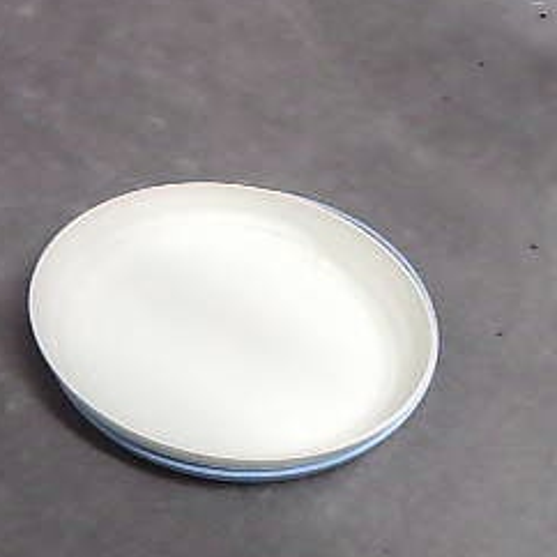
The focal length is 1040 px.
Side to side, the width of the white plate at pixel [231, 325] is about 202 mm.
